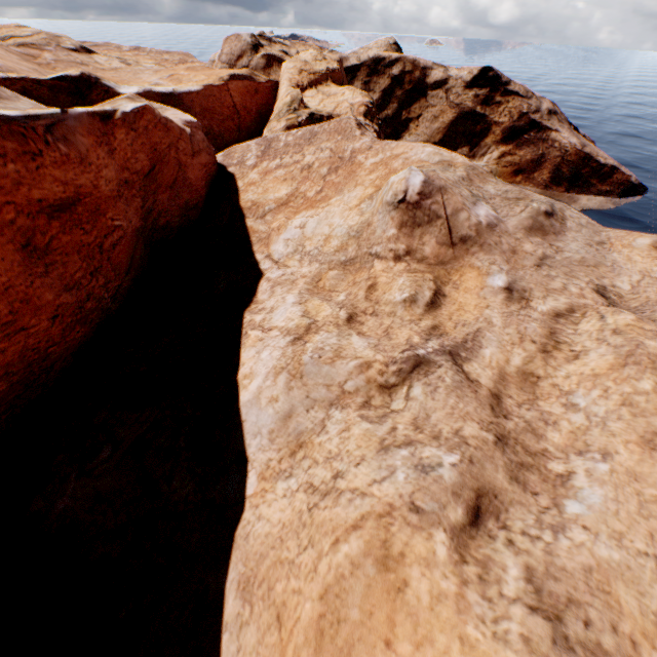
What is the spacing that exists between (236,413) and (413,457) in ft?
17.6

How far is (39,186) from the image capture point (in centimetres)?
875

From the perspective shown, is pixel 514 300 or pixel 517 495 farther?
pixel 514 300

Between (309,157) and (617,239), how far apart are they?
1520 centimetres

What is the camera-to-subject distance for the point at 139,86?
24.2 m

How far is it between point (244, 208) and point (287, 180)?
294 centimetres

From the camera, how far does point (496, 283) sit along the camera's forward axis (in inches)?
460

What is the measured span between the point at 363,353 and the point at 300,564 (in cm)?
589

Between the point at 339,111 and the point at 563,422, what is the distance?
3067 cm

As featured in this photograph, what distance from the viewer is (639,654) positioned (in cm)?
527

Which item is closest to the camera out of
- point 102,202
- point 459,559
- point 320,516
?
point 459,559

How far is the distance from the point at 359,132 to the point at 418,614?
20.6m

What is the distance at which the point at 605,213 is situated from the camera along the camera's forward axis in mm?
32156

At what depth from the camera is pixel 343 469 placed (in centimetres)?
805

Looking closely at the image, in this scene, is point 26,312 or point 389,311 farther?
point 389,311

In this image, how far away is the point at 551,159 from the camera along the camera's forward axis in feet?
116

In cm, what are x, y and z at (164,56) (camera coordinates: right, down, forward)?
(-2523, -4184, 5062)

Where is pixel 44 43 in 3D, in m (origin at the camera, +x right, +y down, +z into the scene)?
(-25.19, -25.28, 29.16)

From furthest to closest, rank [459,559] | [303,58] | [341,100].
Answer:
[303,58], [341,100], [459,559]

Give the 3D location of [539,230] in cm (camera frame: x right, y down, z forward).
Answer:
(824, -383, 1283)

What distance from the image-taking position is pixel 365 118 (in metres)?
29.2

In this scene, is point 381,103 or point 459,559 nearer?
point 459,559

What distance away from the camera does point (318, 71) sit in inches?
1276
